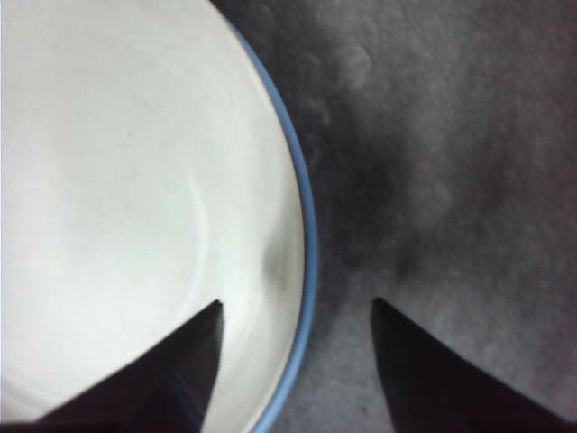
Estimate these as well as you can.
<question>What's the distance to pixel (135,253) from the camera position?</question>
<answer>0.161 m</answer>
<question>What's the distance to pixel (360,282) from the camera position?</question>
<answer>0.142 m</answer>
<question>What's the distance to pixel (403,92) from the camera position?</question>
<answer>0.136 m</answer>
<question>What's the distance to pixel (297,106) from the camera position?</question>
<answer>0.145 m</answer>
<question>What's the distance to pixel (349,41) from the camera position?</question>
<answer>0.139 m</answer>
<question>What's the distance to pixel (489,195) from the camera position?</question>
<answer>0.130 m</answer>
